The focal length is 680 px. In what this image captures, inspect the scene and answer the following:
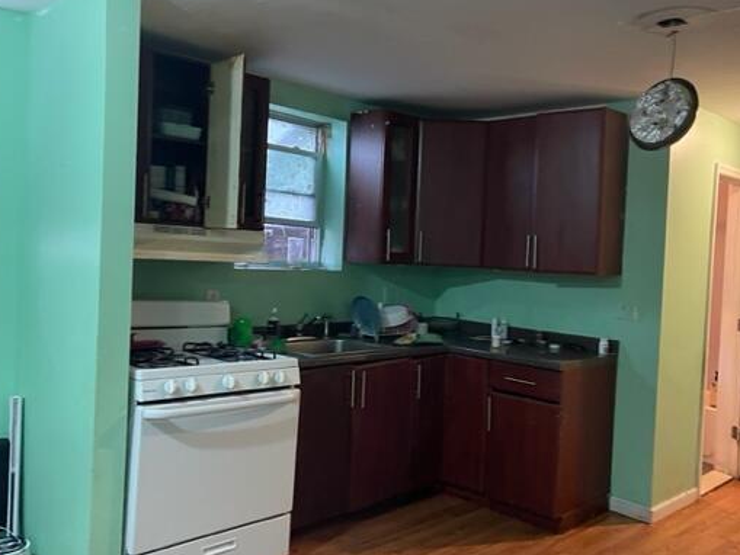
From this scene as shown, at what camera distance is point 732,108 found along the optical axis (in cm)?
386

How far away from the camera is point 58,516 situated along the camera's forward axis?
2737mm

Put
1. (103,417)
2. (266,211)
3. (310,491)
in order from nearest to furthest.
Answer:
(103,417) < (310,491) < (266,211)

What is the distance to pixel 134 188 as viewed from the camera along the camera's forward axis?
102 inches

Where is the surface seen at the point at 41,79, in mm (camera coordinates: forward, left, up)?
(2890, 1369, 829)

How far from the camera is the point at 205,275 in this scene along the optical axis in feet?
12.0

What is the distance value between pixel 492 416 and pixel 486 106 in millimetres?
1920

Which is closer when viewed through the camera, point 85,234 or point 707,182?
point 85,234

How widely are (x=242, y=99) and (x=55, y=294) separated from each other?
1.13 metres

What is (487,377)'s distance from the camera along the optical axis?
386cm

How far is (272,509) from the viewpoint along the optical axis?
9.99ft

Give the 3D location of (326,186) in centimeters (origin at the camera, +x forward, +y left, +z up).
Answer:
(431, 27, 57)

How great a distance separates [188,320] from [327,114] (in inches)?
60.8

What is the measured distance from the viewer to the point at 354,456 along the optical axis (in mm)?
3572

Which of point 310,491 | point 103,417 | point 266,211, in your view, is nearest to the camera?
point 103,417

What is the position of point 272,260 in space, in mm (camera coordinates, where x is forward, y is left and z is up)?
(4068, 575, 100)

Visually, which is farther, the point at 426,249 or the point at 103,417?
the point at 426,249

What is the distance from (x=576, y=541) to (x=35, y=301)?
9.28 feet

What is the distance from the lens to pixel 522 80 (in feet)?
11.7

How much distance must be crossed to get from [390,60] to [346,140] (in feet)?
3.29

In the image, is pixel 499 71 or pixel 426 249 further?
pixel 426 249

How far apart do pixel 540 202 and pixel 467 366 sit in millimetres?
1049

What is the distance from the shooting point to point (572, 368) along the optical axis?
11.8 feet
